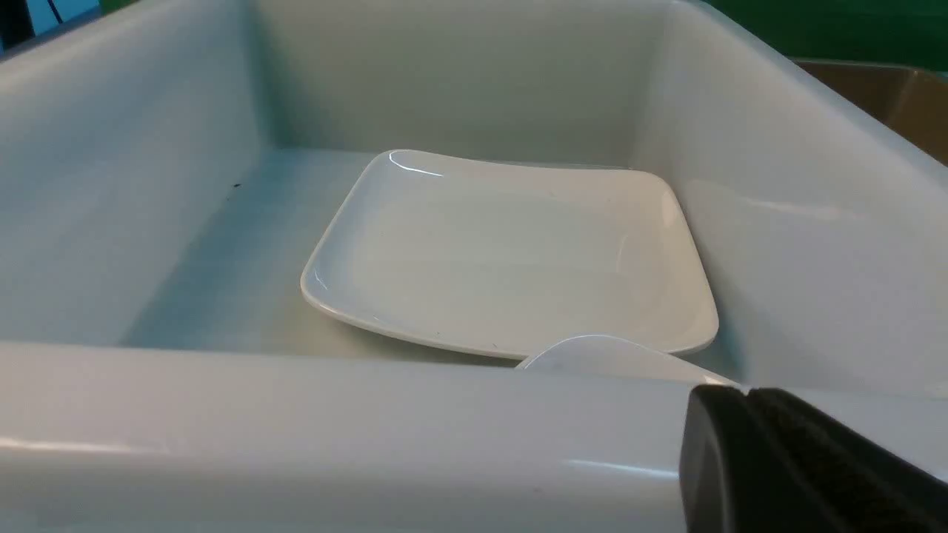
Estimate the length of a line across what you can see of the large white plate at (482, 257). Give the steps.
Actual size ≈ 24.5 cm
Opposite edges: (320, 241), (704, 276)
Size in the image = √((704 − 320)² + (276 − 241)²) = 386 px
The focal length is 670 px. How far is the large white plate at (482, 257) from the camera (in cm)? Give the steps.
Depth = focal length × actual size / size in the image = 670 × 24.5 / 386 = 42.5 cm
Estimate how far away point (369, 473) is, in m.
0.132
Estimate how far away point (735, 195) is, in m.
0.406
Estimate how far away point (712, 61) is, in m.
0.459
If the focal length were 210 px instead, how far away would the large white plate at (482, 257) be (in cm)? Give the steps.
Depth = focal length × actual size / size in the image = 210 × 24.5 / 386 = 13.3 cm
